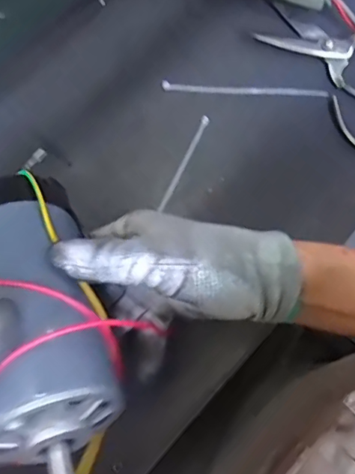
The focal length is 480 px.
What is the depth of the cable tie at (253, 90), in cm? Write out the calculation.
Opposite edges: (161, 86), (329, 95)
Physical size ≈ 15.2 cm
Size in pixels = √((329 − 161)² + (95 − 86)²) = 168 px
Distance = focal length × physical size / size in pixels = 480 × 15.2 / 168 = 43.4 cm
